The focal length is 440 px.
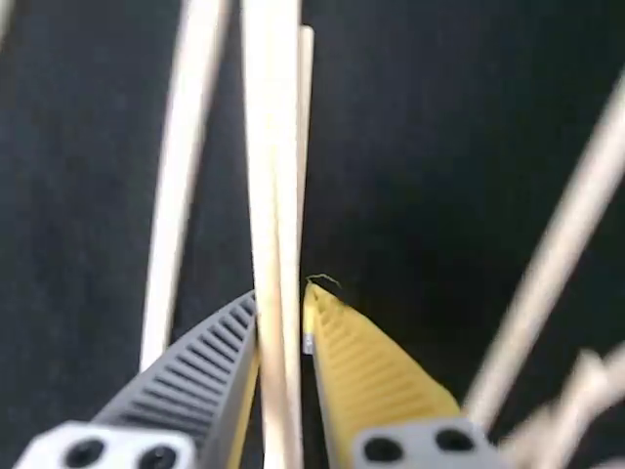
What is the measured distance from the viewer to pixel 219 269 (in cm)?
11.9

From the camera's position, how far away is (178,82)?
0.10 metres

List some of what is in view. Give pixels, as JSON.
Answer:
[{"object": "pale wooden chopstick", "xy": [271, 148]}]

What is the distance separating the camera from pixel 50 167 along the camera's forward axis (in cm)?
11.1

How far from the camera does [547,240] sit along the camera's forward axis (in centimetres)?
11.6

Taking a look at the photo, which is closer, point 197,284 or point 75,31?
point 75,31

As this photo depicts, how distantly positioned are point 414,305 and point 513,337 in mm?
29

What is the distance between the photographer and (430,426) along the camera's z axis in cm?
7.9

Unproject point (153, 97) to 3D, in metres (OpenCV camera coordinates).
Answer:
(-0.035, -0.031, 0.106)

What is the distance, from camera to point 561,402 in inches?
5.19

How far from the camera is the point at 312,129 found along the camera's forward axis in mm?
105

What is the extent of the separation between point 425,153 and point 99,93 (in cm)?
7.9

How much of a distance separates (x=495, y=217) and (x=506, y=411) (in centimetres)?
6.2

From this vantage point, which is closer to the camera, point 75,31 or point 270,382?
point 75,31

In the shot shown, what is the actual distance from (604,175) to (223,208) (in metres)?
0.10

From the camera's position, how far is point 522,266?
116mm

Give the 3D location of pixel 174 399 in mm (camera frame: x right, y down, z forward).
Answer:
(-25, 34, 89)
